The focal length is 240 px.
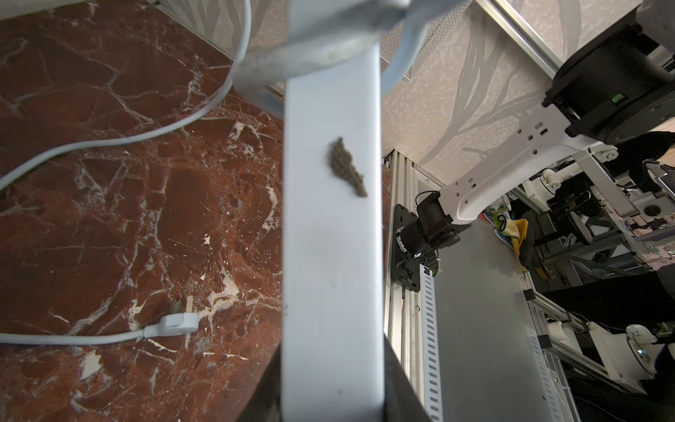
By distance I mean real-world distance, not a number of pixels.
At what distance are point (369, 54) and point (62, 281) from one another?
0.365 metres

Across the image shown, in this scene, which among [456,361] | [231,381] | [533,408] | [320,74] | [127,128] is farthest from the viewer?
[533,408]

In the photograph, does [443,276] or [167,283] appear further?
[443,276]

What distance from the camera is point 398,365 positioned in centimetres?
6.7

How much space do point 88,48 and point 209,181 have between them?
29.2cm

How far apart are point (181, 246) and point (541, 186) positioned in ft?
4.825

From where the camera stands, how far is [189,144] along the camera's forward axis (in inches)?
15.67

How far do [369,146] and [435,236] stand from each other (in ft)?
1.436

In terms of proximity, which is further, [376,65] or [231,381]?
[231,381]

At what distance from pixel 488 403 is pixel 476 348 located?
89 millimetres

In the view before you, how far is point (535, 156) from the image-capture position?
29.9 centimetres

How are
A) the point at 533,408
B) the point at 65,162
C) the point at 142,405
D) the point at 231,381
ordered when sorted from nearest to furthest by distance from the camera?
the point at 142,405
the point at 231,381
the point at 65,162
the point at 533,408

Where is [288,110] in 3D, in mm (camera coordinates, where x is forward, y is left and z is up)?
(61, 12, 24)

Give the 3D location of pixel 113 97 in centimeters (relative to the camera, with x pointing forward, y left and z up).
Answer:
(37.1, 35.0, 16.5)

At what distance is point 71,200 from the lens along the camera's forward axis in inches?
11.13

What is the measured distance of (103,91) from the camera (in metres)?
0.367

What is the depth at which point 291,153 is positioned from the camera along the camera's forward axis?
6.1 centimetres

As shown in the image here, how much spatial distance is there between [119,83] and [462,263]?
805 mm

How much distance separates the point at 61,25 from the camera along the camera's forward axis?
1.264ft

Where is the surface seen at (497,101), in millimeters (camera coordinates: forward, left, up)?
(599, -411, 257)

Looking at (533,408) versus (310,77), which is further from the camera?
(533,408)

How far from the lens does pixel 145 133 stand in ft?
1.197

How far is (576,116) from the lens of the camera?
269 millimetres
